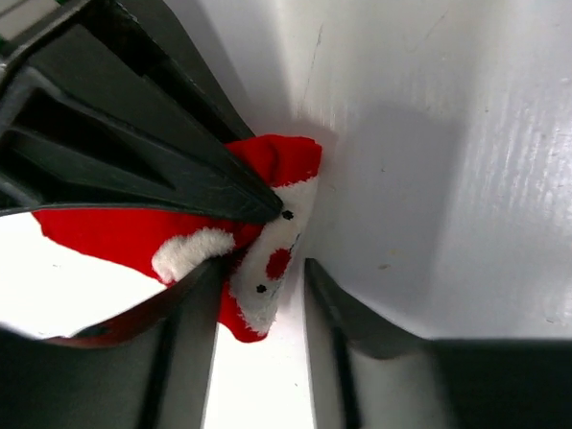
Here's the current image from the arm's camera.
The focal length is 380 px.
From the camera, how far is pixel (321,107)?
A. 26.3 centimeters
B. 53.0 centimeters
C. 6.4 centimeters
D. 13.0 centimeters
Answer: D.
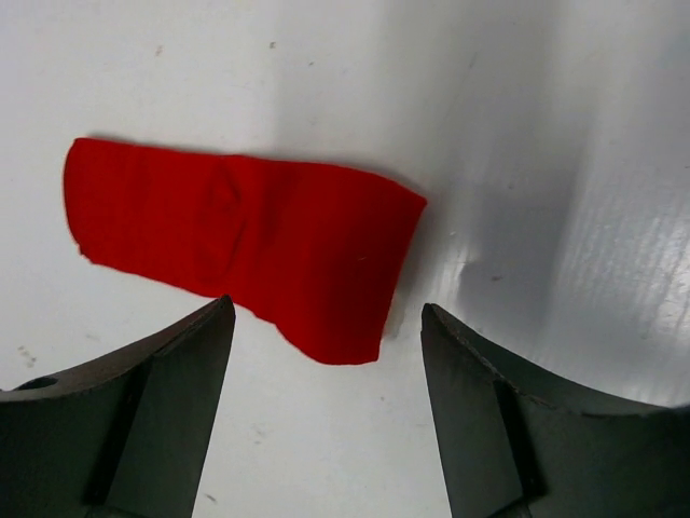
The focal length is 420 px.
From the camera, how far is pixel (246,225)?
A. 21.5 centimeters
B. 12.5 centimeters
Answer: A.
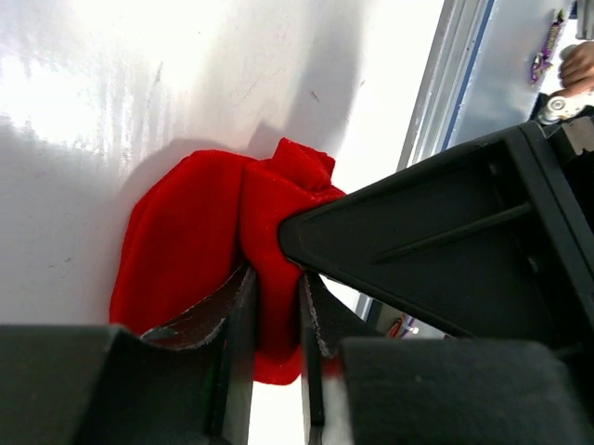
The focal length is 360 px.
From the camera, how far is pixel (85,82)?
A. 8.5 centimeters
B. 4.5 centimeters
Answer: A.
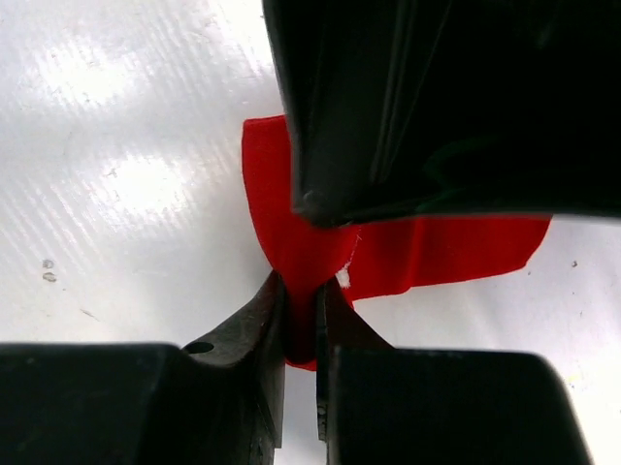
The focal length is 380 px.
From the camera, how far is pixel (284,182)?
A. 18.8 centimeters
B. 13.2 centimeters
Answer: B.
